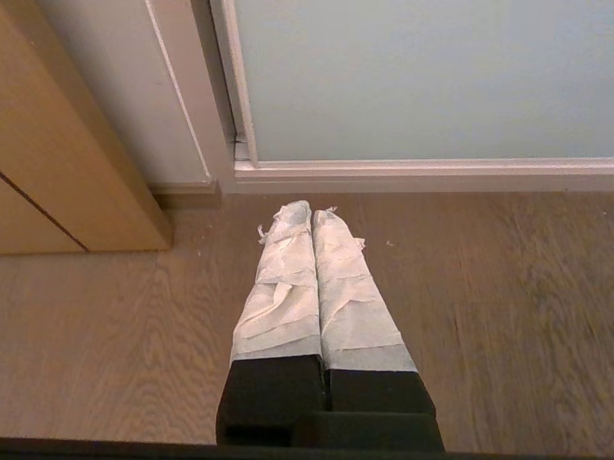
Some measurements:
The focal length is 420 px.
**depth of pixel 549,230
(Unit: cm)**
About 82 centimetres

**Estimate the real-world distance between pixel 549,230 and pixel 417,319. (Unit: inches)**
About 13 inches

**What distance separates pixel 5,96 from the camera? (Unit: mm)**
About 392 millimetres

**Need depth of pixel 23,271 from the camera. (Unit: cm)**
About 76 centimetres

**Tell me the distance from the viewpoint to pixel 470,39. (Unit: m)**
About 0.56 metres

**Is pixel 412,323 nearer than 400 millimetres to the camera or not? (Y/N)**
N

